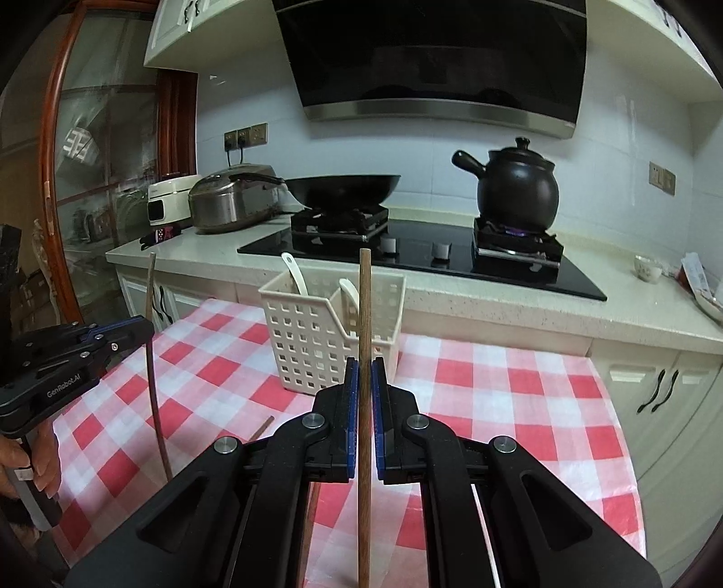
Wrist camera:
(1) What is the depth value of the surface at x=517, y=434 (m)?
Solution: 0.269 m
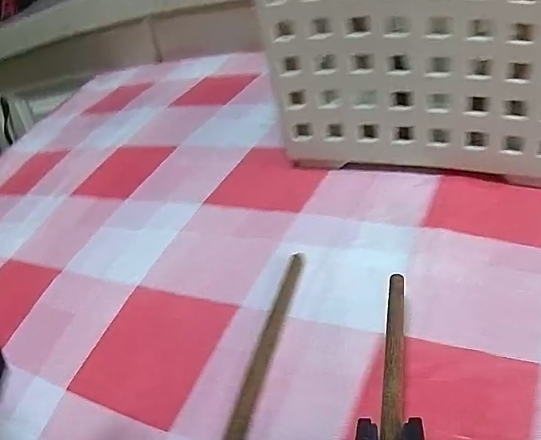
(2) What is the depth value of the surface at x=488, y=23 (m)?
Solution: 0.172 m
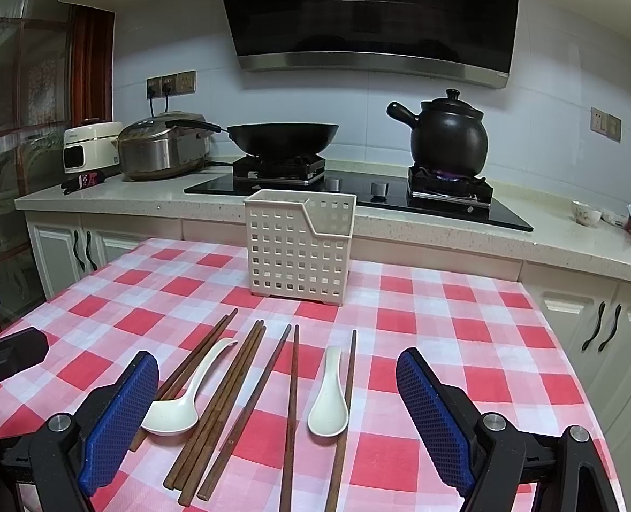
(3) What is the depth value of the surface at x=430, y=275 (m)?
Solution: 0.589 m
